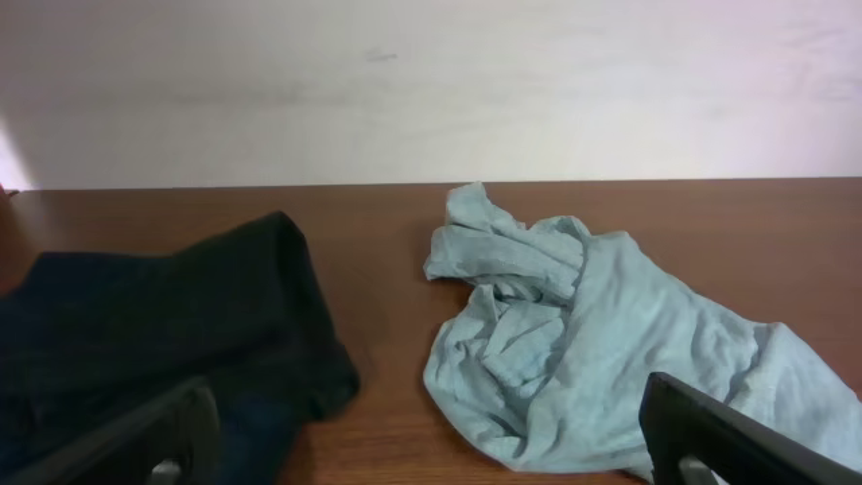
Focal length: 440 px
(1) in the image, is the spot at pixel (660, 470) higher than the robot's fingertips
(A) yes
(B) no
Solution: B
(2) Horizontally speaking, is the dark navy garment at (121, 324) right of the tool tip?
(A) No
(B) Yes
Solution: A
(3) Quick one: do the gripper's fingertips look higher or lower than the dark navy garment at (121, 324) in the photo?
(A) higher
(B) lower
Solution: B
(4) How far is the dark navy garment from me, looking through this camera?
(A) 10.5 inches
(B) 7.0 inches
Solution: A
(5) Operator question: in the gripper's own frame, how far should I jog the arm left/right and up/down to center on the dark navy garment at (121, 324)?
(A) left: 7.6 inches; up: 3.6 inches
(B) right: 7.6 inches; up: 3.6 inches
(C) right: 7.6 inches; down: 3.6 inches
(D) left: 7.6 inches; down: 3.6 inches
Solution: D
